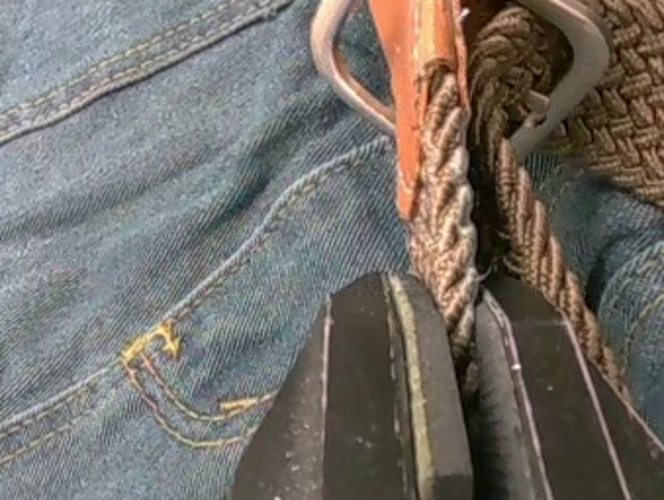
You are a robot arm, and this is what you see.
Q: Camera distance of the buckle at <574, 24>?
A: Approximately 95 millimeters
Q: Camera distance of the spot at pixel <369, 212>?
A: Approximately 134 millimeters
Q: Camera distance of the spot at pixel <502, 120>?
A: Approximately 99 millimeters
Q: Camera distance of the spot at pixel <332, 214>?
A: Approximately 136 millimeters
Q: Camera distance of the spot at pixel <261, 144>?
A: Approximately 150 millimeters
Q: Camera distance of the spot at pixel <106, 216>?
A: Approximately 165 millimeters
